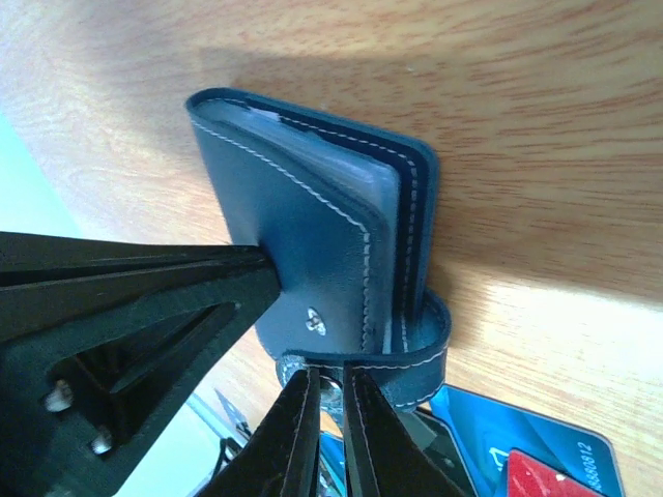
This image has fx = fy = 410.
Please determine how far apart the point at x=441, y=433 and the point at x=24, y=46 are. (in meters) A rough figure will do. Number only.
0.30
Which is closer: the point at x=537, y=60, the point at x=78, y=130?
point at x=537, y=60
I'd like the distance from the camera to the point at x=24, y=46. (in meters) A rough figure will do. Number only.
0.24
